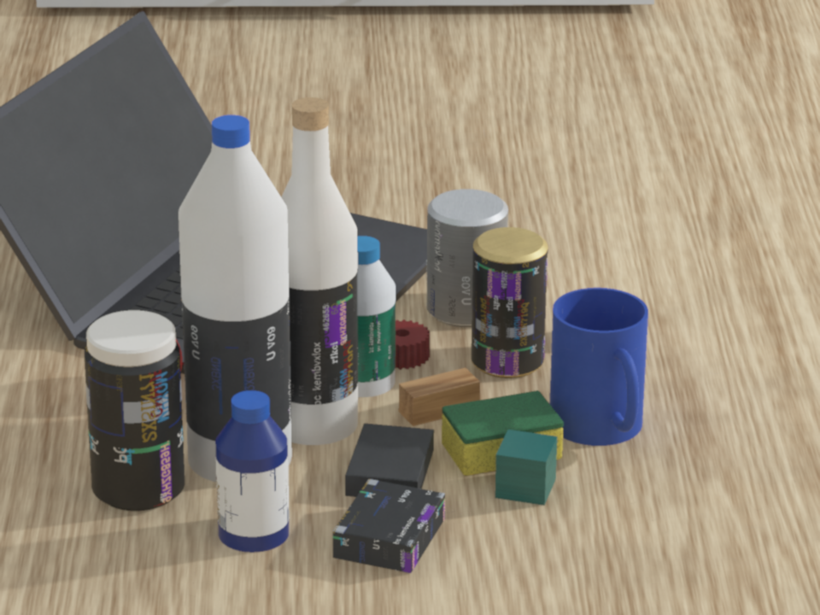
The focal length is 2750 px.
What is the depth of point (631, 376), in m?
2.288
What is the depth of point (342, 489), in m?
2.287
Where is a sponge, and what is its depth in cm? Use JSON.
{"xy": [490, 424], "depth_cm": 230.8}
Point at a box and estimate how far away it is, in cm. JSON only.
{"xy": [389, 525], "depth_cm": 218.9}
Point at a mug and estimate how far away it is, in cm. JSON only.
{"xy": [599, 365], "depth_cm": 231.4}
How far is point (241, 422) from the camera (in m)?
2.163
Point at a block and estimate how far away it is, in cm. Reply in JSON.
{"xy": [525, 467], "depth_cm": 225.5}
